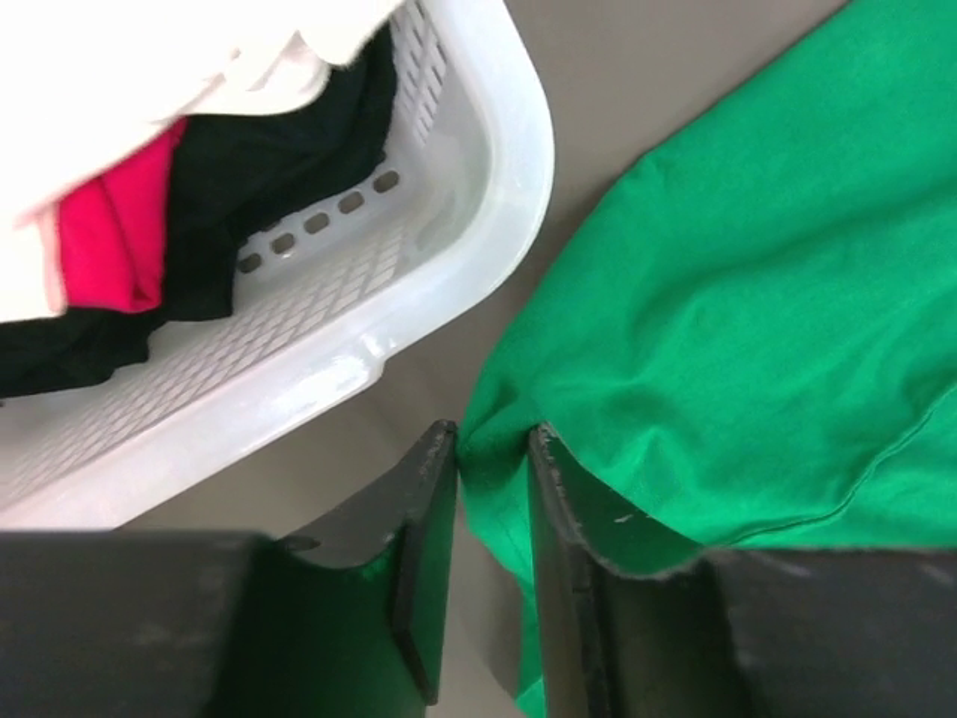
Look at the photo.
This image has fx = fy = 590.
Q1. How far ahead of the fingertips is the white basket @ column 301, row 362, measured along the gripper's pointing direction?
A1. approximately 0.006 m

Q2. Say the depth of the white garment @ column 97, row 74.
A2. approximately 0.144 m

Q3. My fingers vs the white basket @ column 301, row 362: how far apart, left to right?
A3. left 0.044 m

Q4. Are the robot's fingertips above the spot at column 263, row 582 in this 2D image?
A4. yes

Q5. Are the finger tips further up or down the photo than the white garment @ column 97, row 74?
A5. down

